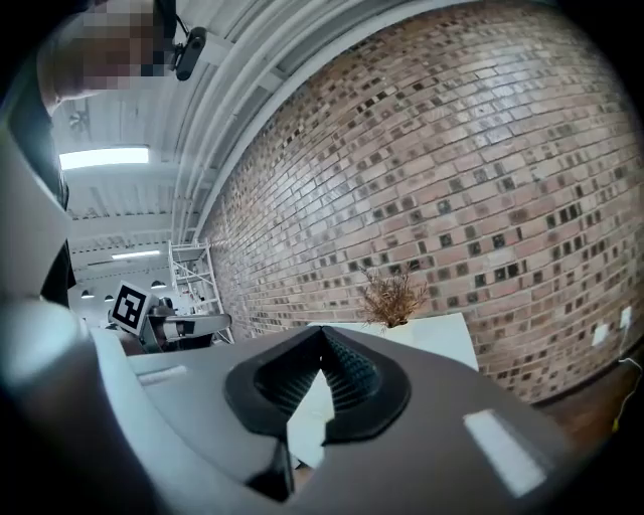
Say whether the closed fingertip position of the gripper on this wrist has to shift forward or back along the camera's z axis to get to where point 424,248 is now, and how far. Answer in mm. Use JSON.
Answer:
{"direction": "forward", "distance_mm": 416}

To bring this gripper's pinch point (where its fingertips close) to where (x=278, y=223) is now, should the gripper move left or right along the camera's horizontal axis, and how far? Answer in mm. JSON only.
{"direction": "left", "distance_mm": 302}

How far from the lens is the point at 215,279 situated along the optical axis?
6.890 feet

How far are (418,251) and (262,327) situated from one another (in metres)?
1.448

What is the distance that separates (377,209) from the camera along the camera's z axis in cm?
61.3

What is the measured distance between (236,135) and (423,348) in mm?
2293

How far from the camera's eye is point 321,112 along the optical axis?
702 mm

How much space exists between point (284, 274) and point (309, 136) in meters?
0.897

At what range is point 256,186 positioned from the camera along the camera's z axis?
1138mm

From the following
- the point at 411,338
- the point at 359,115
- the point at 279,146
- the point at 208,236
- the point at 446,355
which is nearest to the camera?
the point at 446,355

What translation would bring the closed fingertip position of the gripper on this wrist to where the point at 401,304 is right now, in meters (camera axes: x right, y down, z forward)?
(0.237, 0.095, 0.298)

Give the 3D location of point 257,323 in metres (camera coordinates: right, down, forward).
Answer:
(-0.671, 0.709, 1.392)

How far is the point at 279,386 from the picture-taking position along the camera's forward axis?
0.207 ft

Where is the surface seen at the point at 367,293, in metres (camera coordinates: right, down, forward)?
(0.207, 0.185, 0.683)

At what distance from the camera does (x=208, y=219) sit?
6.716 feet

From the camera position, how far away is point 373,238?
0.639 meters

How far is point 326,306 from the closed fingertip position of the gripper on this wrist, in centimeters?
77.3

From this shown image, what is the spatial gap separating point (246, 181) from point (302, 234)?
88.4cm

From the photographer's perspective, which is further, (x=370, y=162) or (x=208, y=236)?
(x=208, y=236)

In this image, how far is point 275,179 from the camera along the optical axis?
984mm

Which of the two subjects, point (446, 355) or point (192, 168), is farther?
point (192, 168)

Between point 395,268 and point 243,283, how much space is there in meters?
1.448

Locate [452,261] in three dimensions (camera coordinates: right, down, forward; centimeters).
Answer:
(47.5, 2.8, 46.3)

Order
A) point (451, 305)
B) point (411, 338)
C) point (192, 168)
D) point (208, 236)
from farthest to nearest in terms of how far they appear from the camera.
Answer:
point (208, 236), point (192, 168), point (451, 305), point (411, 338)

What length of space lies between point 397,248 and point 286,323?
0.954 meters

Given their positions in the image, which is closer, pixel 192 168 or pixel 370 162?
pixel 370 162

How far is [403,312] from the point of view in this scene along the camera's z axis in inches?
16.18
